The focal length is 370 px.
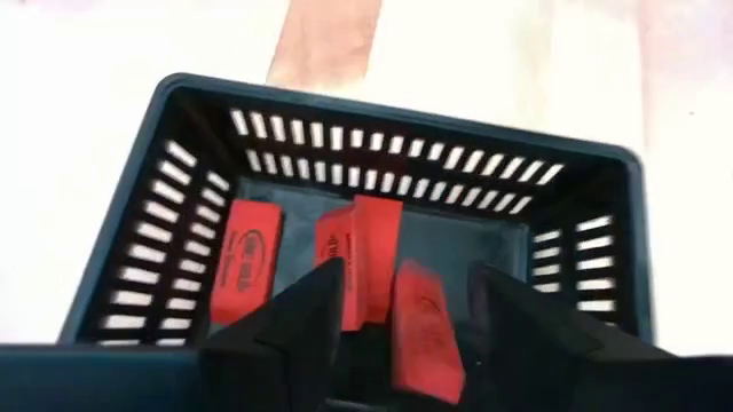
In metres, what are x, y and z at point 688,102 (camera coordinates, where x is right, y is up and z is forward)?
(0.170, 0.057, 0.196)

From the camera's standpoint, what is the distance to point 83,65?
18.3 cm

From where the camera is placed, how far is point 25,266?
0.506 feet

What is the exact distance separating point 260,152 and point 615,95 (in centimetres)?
18.4

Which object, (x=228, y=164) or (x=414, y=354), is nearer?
(x=414, y=354)

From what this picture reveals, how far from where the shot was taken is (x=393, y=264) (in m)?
0.150

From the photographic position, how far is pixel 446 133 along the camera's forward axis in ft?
0.401

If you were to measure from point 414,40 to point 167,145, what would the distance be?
0.138 m

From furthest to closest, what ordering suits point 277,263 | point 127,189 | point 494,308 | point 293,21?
point 293,21, point 277,263, point 127,189, point 494,308

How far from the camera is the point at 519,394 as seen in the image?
0.075 metres

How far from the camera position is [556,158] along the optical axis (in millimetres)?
125

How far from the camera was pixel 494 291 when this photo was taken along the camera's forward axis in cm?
8.6

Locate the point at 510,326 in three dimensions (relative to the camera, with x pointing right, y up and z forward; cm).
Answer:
(3.0, -2.5, 7.9)

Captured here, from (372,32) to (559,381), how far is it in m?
0.187

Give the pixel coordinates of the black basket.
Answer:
(172, 149)

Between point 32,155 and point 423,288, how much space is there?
7.31 inches

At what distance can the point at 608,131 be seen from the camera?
188 millimetres

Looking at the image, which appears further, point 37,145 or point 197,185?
point 37,145
